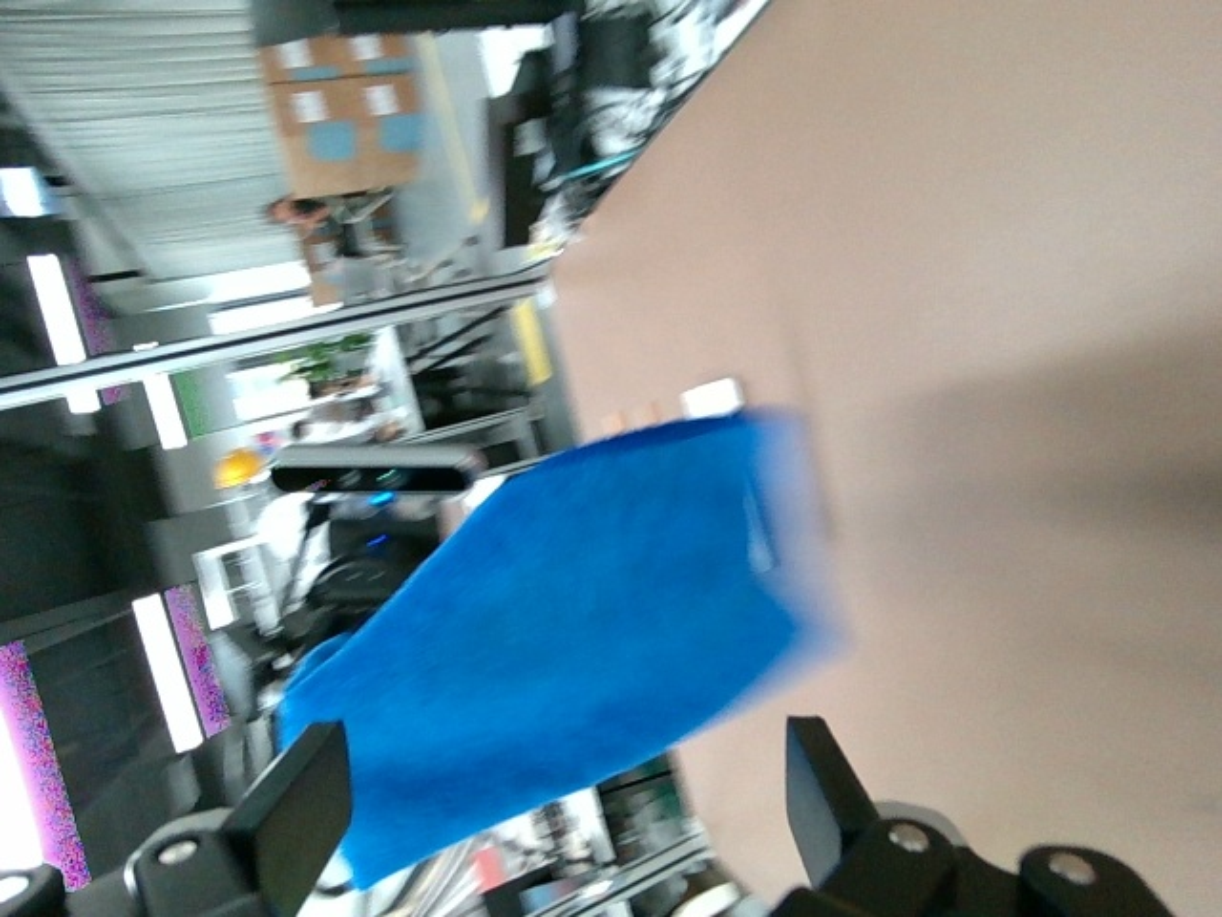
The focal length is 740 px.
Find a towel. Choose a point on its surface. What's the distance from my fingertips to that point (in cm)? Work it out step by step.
Where the fingertips would meet: at (567, 730), depth ≈ 16.4 cm
Towel: at (625, 587), depth ≈ 25.4 cm
Forward = object depth - fingertip depth = 25.4 - 16.4 = 9.0 cm
Right of the fingertips ≈ 1.4 cm
Down from the fingertips ≈ -1.7 cm
Straight-line distance = √(forward² + right² + down²) = √(9.0² + 1.4² + (-1.7)²) = 9.3 cm
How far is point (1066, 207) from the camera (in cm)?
47.2
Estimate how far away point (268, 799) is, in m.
0.118
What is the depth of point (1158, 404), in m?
0.451
